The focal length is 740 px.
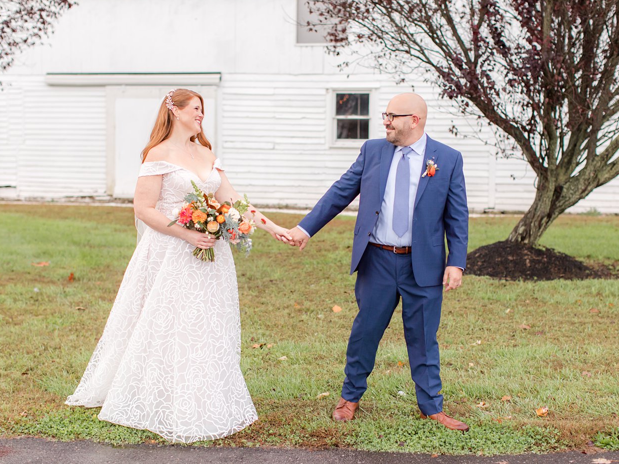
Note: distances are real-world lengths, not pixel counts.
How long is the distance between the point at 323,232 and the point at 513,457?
952 centimetres

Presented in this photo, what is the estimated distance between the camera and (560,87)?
9313 mm

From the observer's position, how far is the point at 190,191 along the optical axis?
4744 millimetres

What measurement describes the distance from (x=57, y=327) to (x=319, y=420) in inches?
137

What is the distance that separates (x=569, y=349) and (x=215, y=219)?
12.1 feet

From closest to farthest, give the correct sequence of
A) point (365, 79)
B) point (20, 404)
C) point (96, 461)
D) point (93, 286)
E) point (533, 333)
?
point (96, 461) → point (20, 404) → point (533, 333) → point (93, 286) → point (365, 79)

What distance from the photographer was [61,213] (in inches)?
641

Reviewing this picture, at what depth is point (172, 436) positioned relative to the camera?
453cm

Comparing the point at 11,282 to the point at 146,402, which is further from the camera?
the point at 11,282

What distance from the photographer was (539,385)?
552cm

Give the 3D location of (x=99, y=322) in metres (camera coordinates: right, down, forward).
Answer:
(-2.10, 0.91, 7.43)

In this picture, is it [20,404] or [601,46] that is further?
[601,46]

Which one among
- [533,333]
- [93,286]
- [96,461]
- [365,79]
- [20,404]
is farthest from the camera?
[365,79]

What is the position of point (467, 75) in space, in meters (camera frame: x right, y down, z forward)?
(1.98, -1.96, 9.34)

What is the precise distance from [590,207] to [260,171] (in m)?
7.96

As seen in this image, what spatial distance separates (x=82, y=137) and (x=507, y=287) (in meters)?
13.4

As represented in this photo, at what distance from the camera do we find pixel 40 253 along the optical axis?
11.4 metres

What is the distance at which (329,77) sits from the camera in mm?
18112

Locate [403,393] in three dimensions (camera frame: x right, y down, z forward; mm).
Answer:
(674, 1159, 5357)

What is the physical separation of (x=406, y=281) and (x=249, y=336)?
2659 mm

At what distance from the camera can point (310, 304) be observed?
8.40 m

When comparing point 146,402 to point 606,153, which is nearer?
point 146,402

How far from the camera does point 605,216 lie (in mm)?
17225
